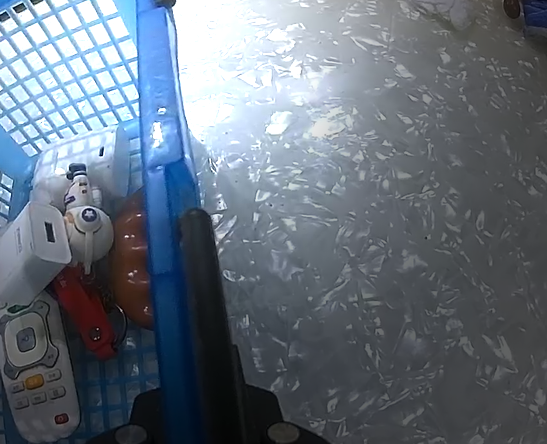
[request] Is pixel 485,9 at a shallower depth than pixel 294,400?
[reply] no
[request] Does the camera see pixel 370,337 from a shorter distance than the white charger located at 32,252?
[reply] no
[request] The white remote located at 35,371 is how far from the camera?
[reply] roughly 165 mm
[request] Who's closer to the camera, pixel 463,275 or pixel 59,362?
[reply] pixel 59,362
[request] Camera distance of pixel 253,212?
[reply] roughly 225 mm
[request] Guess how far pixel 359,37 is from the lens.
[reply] roughly 283 mm
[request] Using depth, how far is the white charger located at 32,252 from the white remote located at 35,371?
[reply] roughly 64 mm
